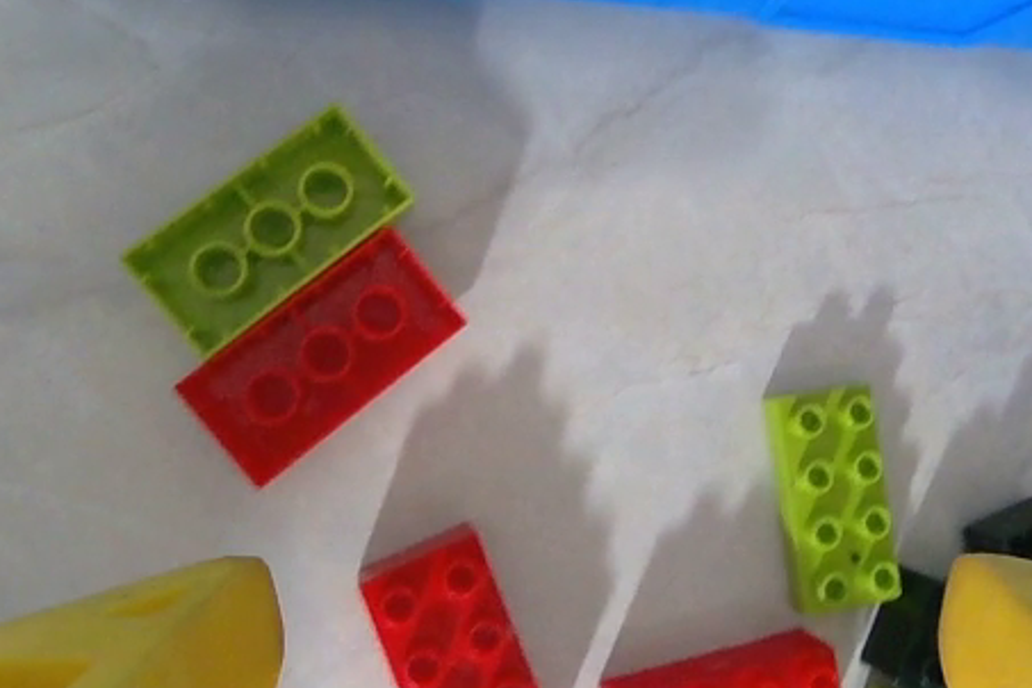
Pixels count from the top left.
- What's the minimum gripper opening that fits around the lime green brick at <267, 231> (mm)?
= 31
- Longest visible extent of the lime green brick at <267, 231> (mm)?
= 63
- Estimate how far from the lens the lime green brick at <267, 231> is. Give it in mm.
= 220
